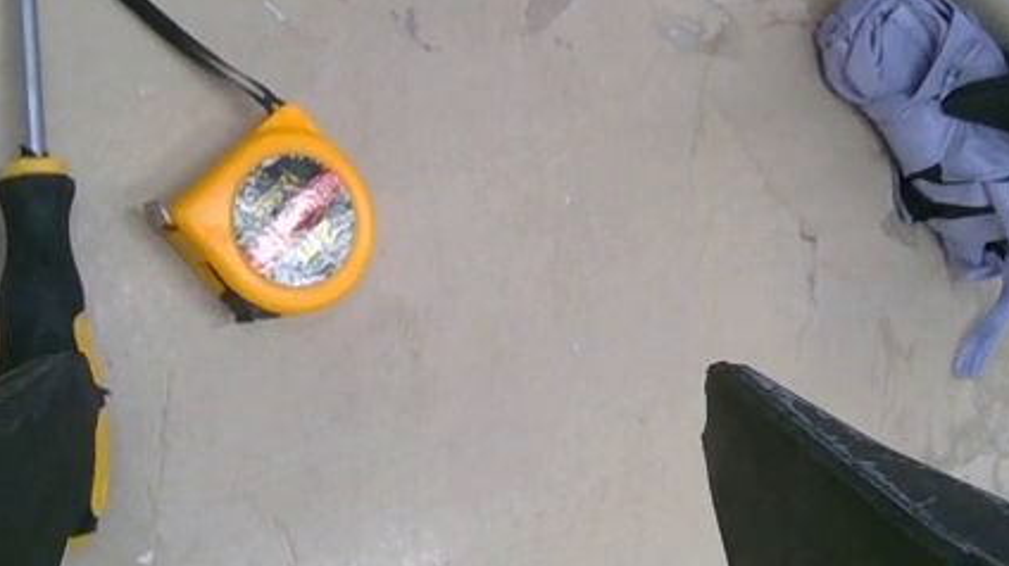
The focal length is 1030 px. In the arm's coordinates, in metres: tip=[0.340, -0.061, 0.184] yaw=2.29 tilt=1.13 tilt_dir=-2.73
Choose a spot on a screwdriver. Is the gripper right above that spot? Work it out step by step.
Screwdriver: at (41, 277)
Going straight down, the gripper lands at: (92, 397)
Gap right in the picture ≈ -0.020 m
Gap up in the picture ≈ 0.031 m
Picture right, in the arm's axes = (cos(yaw), sin(yaw)) = (cos(2.29), sin(2.29)) = (-0.659, 0.752)
Picture up, in the arm's axes = (-sin(yaw), cos(yaw)) = (-0.752, -0.659)
Move = gap right × picture right + gap up × picture up = -0.020 × (-0.659, 0.752) + 0.031 × (-0.752, -0.659) = (-0.010, -0.035) m
New position = tip + move = (0.340, -0.061) + (-0.010, -0.035) = (0.330, -0.096) m
Length of the move = √((-0.010)² + (-0.035)²) = 0.036 m
Lined up (within 0.02 m)? 0.036 ≥ 0.02, so no
